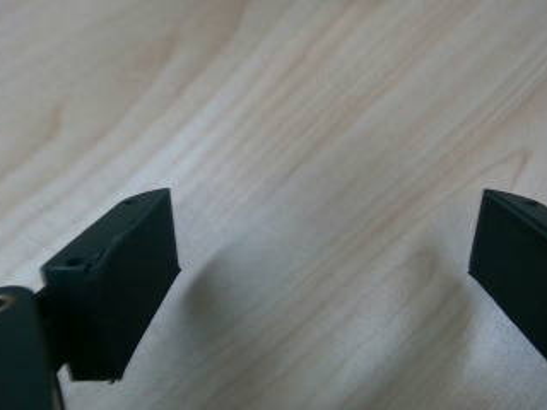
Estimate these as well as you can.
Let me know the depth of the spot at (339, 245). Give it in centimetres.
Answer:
It's roughly 11.1 cm from the lens.
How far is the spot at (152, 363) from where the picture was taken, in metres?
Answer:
It's about 0.102 m away.
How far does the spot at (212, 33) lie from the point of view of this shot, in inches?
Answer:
Roughly 6.0 in.
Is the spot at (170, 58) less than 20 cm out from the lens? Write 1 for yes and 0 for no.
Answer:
1
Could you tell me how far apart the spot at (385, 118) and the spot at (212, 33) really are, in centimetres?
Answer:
My estimate is 7.9 cm.
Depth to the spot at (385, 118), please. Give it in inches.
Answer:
Depth: 5.1 in.
